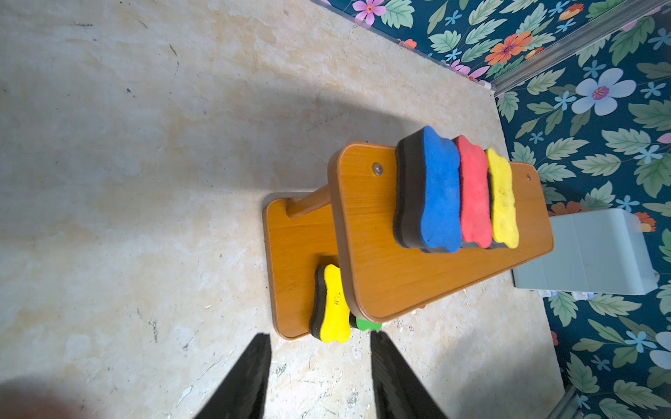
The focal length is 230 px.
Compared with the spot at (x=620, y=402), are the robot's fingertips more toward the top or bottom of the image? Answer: top
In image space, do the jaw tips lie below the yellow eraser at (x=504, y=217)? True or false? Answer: true
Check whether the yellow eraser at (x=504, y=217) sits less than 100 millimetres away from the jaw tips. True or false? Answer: false
